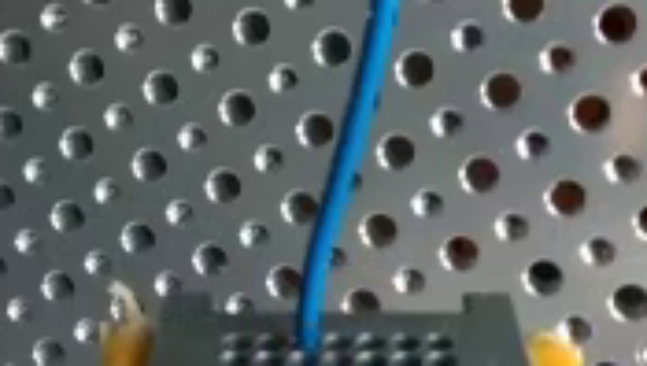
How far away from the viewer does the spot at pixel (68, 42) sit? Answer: Its depth is about 10.8in.
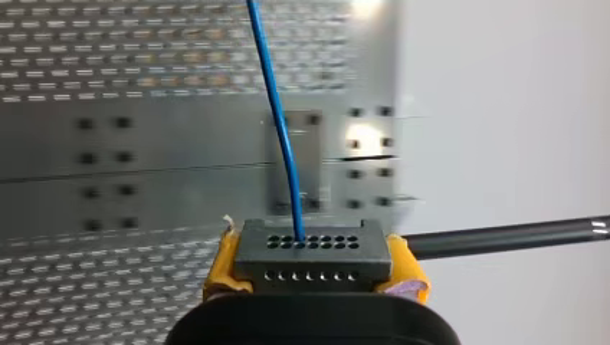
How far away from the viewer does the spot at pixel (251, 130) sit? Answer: Its depth is about 15.9in.
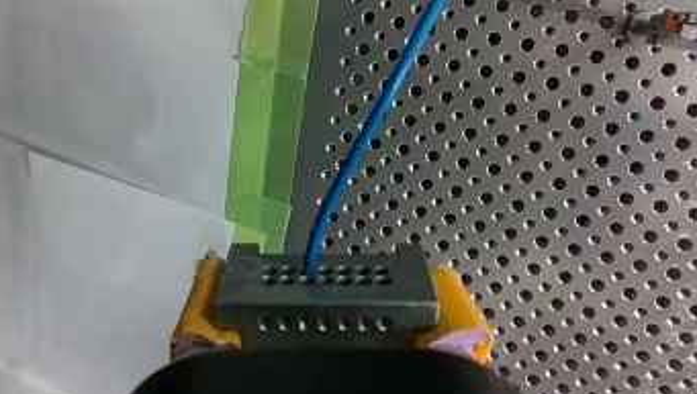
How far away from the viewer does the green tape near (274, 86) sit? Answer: Its depth is about 16.8in.
